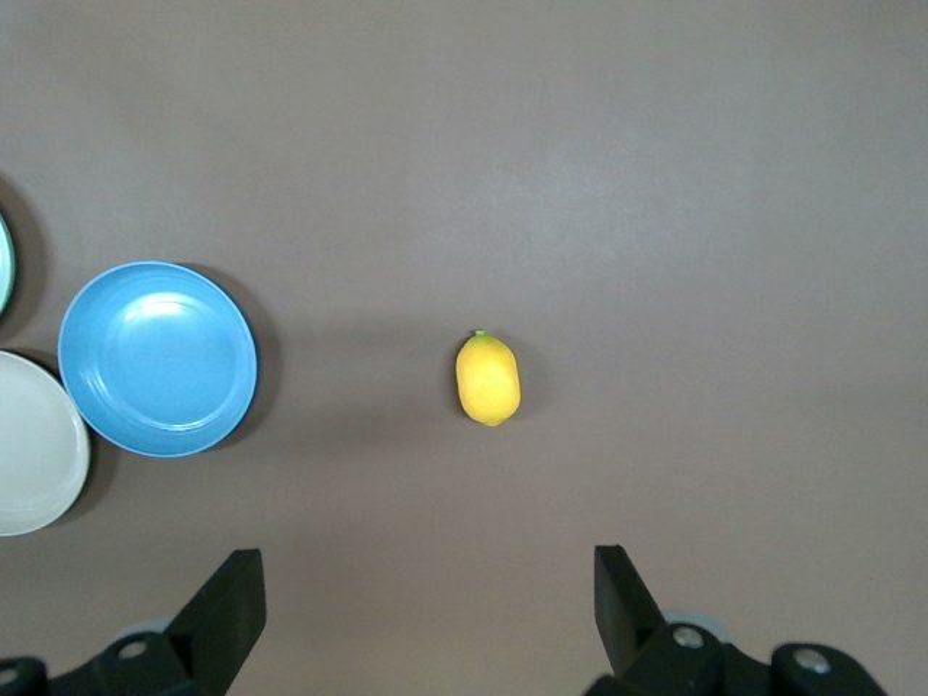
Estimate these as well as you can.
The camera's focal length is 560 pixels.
How far away does the lemon at (x=487, y=373) sit from the point where this was shot? I need it in cm. A rough figure will do. Return JSON. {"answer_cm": 52}
How far away does the blue plate at (x=155, y=344) sit from the point where this was shot? I need it in cm. A rough figure will do. Return JSON. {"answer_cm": 57}
Determine the physical width of the lemon at (x=487, y=373). I need it in cm. A rough figure will do. Return JSON. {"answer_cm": 6}
How wide is the blue plate at (x=155, y=344) from the gripper's point of view? I need it in cm. A rough figure will do. Return JSON. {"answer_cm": 20}
How much length does the lemon at (x=487, y=373) have? I need it in cm. A rough figure will do. Return JSON. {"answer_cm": 9}
